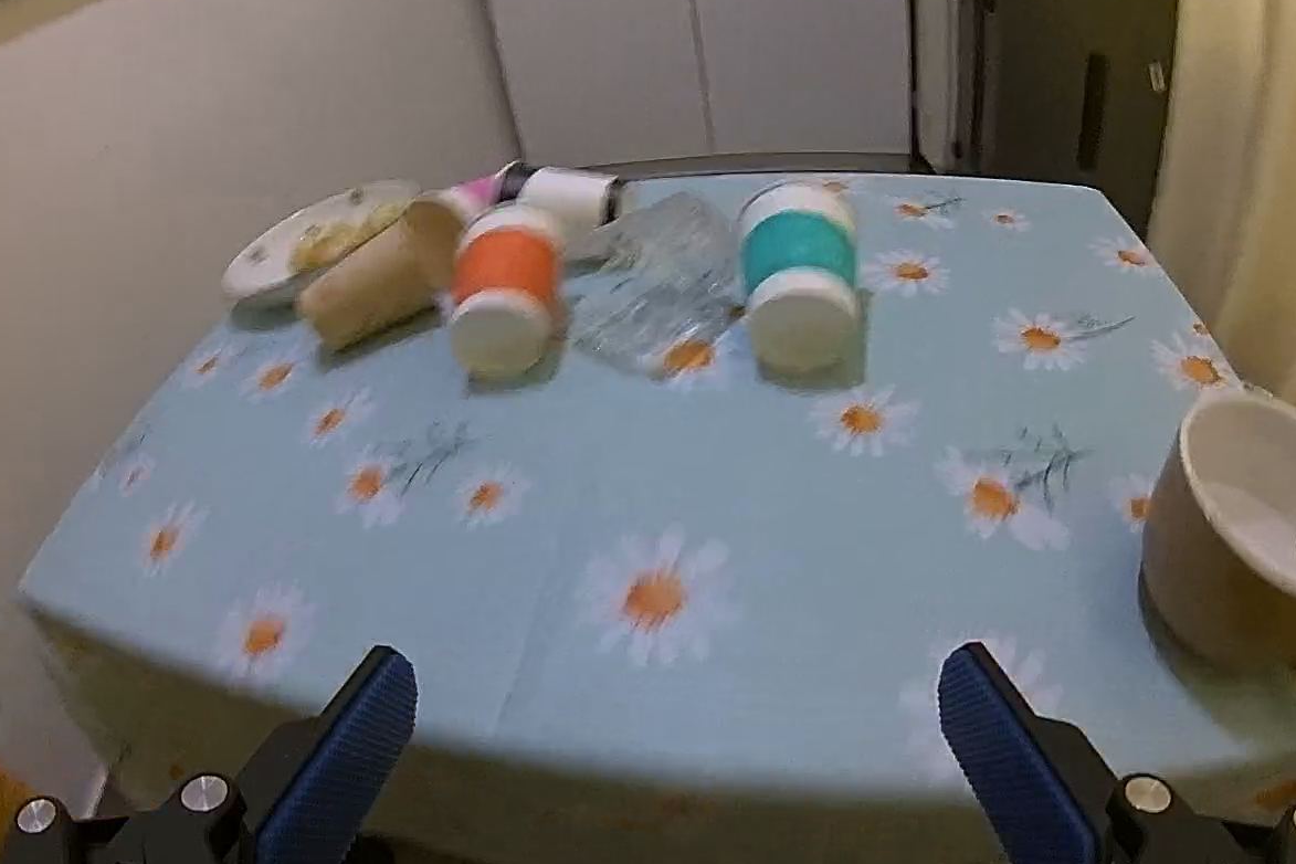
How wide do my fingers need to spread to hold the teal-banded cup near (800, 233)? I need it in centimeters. Approximately 5.8 cm.
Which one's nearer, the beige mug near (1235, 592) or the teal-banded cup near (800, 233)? The beige mug.
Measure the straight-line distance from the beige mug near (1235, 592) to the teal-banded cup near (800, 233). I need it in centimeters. Approximately 26.3 cm.
